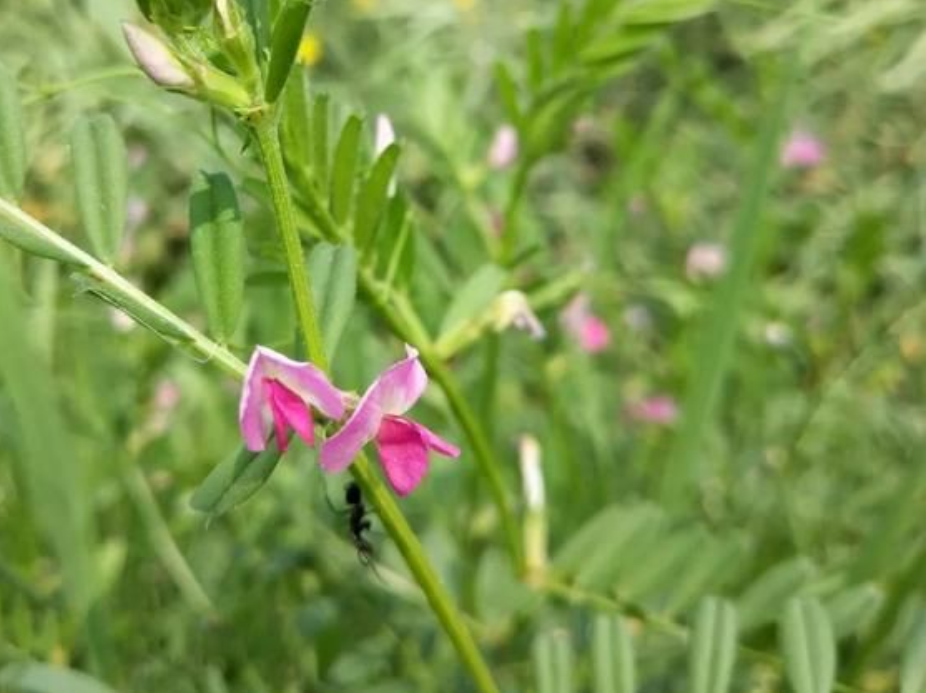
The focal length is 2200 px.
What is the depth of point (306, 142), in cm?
32.4
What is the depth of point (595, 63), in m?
0.403
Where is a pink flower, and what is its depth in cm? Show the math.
Pixel: (389, 427)
Opposite edges: (391, 487), (416, 351)
Apparent span = √((416 - 391)² + (487 - 351)²) = 138 px
True span ≈ 1.6 cm
Distance from the camera = focal length × true span / apparent span = 2200 × 1.6 / 138 = 25.5 cm
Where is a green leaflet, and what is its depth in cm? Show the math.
Pixel: (100, 181)
Opposite edges: (95, 115), (107, 261)
Apparent span = √((107 - 95)² + (261 - 115)²) = 146 px
True span ≈ 2.0 cm
Distance from the camera = focal length × true span / apparent span = 2200 × 2.0 / 146 = 30.1 cm
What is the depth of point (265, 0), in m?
0.276
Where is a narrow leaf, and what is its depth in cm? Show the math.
Pixel: (218, 251)
Opposite edges: (211, 175), (226, 341)
Apparent span = √((226 - 211)² + (341 - 175)²) = 167 px
True span ≈ 2.2 cm
Distance from the camera = focal length × true span / apparent span = 2200 × 2.2 / 167 = 29.0 cm
